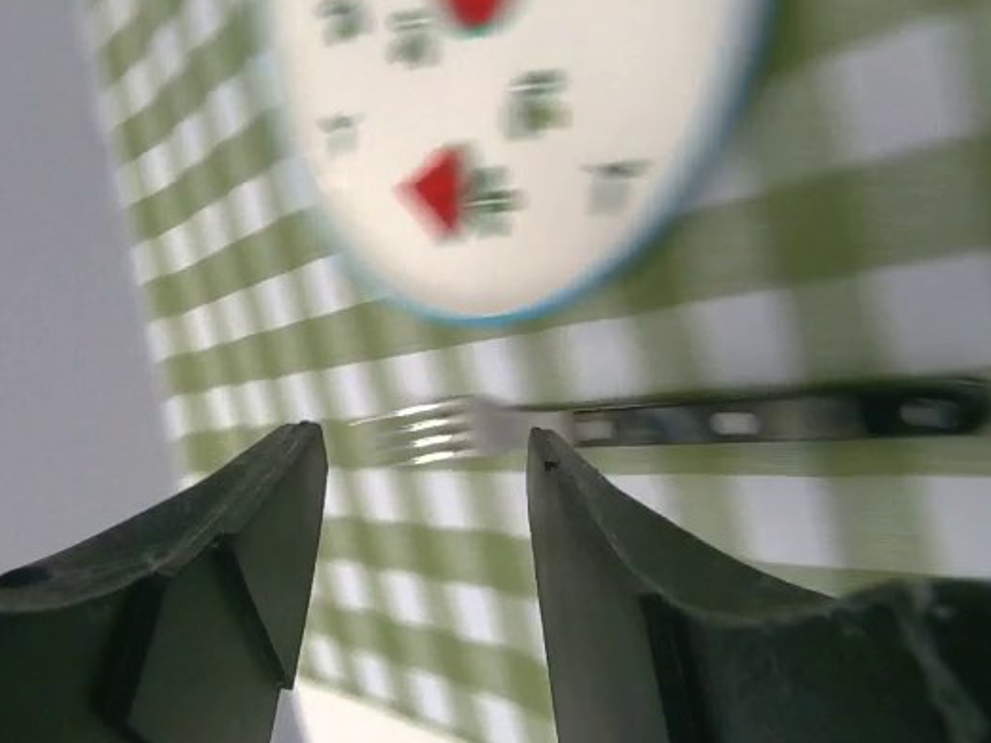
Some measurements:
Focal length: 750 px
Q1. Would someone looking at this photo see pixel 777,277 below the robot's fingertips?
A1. no

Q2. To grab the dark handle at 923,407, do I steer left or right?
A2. right

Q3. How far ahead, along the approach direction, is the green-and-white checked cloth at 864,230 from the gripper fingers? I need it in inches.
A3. 2.0 in

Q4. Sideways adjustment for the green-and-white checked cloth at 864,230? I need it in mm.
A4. right by 102 mm

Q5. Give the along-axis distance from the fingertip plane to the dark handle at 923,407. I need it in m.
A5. 0.015 m

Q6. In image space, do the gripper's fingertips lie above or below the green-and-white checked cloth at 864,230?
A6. below

